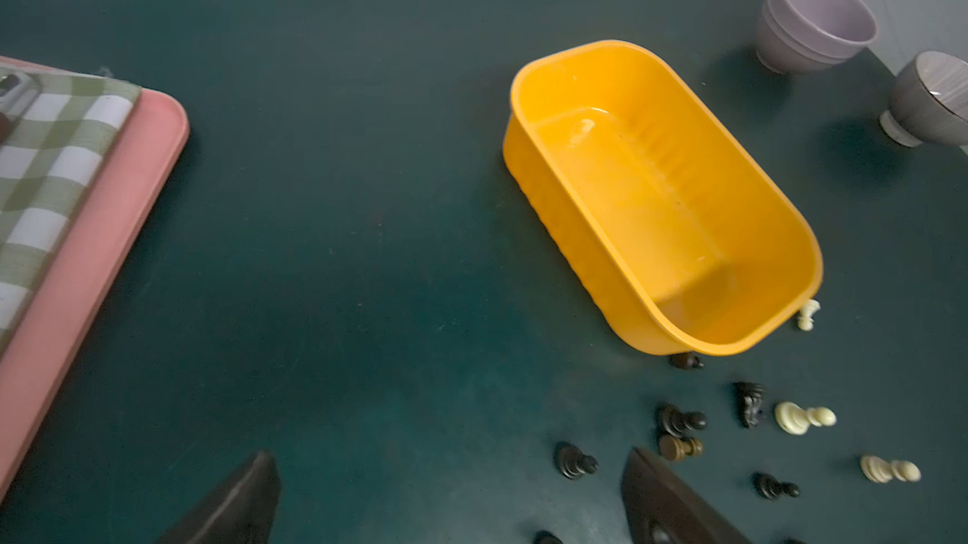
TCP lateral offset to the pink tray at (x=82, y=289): 23 centimeters to the left
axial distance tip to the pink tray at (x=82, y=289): 14 centimeters
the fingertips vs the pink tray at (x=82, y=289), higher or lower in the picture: lower
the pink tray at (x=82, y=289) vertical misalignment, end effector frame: 3 centimeters down
